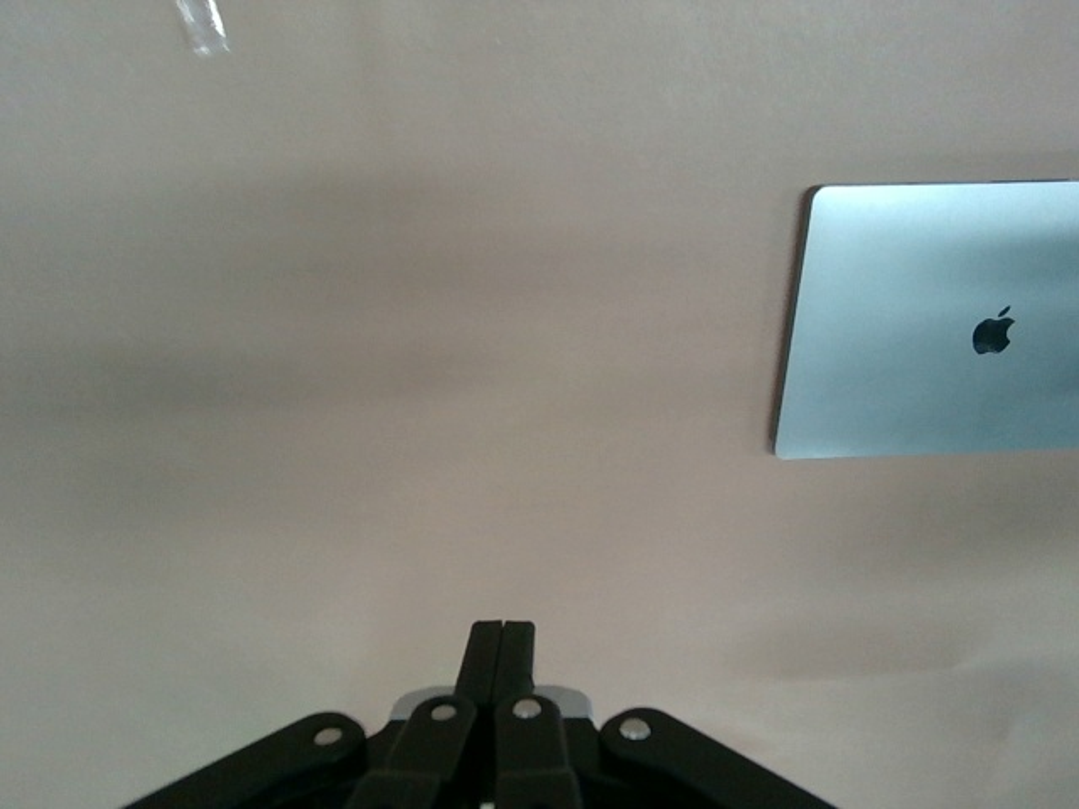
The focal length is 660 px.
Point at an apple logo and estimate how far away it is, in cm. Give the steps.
Location: (990, 332)
Edges: (973, 346), (1012, 323)
Span in the image = √((1012 - 973)² + (346 - 323)²) = 45 px
True span ≈ 3.2 cm
Distance from the camera = focal length · true span / span in the image = 660 · 3.2 / 45 = 46.9 cm
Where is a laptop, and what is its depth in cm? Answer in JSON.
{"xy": [934, 324], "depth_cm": 48.1}
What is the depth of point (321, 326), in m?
0.465
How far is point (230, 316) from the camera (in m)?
0.458
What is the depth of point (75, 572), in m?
0.548
